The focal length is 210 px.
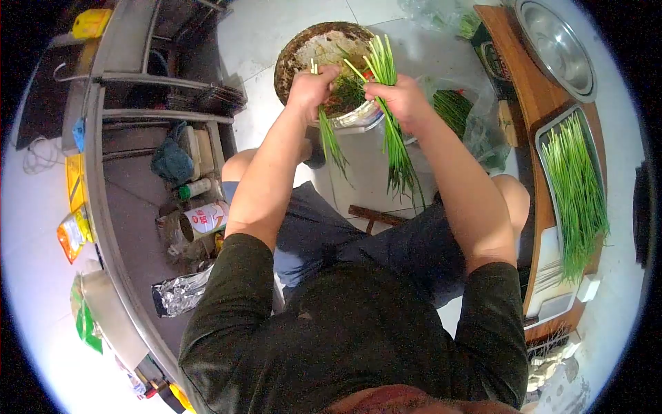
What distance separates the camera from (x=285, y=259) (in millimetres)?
492

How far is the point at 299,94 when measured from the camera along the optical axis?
31.1 centimetres

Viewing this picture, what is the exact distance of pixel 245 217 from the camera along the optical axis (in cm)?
31.3

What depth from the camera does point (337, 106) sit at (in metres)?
0.596

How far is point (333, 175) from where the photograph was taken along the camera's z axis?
86.4 centimetres

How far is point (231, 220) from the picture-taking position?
0.314 meters

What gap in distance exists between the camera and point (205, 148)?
82.7 centimetres

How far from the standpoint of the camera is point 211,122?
845 mm
